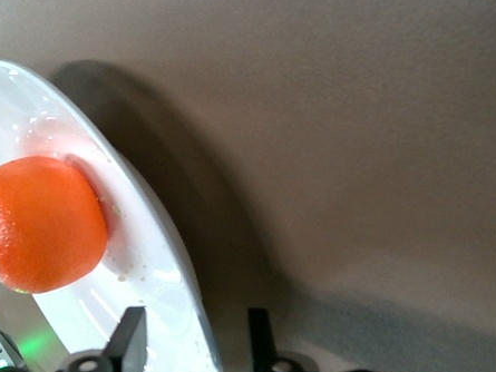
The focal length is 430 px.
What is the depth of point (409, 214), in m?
0.115
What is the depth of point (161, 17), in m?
0.152
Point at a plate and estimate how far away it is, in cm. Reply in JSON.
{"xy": [18, 116], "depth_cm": 22.7}
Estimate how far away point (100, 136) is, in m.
0.140
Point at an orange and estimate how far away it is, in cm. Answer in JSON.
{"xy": [36, 211], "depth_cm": 19.6}
